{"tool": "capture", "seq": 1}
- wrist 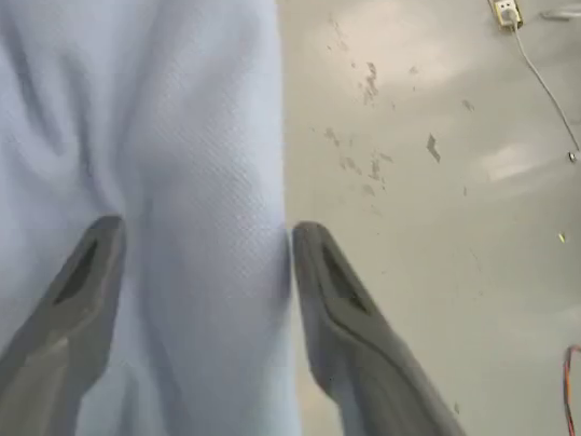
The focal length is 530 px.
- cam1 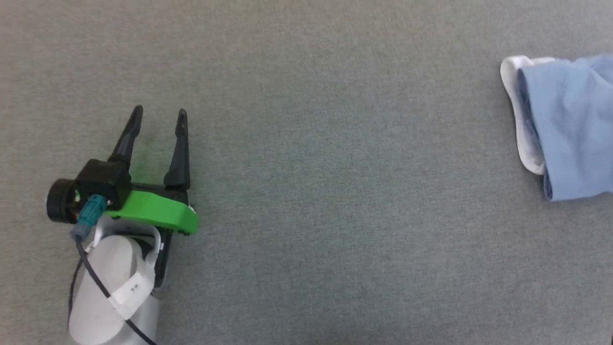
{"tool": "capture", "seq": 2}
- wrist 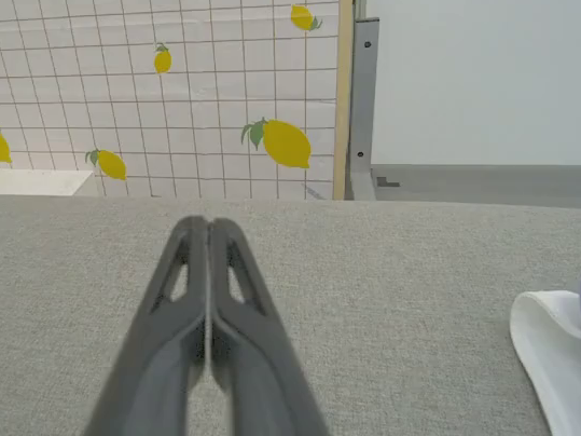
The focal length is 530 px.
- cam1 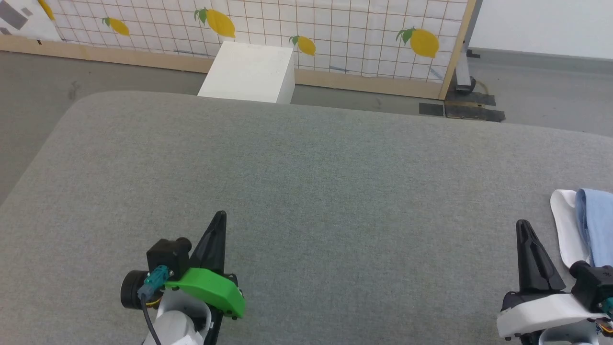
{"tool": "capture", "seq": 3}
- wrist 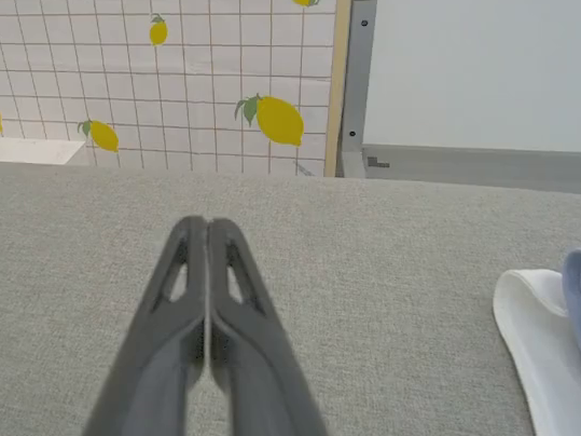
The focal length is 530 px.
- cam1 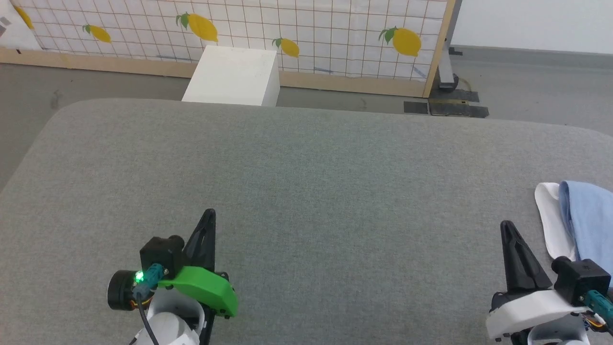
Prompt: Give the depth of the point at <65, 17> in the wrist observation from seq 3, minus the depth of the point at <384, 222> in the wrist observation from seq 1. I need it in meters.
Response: -0.22

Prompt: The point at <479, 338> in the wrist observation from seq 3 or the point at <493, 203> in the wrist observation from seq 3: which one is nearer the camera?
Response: point at <479, 338> in the wrist observation from seq 3

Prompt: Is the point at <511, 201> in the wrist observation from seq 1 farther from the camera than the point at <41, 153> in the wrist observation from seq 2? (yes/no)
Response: Yes

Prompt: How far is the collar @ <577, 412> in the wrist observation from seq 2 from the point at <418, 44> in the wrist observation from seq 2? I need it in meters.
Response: 0.85

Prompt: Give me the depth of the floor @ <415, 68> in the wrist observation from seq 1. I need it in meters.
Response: 1.27

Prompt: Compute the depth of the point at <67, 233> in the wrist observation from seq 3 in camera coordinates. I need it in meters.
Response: 0.35

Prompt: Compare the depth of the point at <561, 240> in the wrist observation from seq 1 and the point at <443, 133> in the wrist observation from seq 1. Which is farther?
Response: point at <561, 240> in the wrist observation from seq 1

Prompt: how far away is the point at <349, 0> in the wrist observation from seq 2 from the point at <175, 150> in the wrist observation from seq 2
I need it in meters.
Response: 0.39

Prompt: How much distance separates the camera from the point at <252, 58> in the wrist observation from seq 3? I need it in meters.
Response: 0.87

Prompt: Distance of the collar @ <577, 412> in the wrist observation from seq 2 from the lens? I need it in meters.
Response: 0.27

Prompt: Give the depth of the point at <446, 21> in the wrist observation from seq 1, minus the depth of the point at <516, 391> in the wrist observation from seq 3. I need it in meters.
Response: 1.16

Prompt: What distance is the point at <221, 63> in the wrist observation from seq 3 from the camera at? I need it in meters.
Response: 0.88

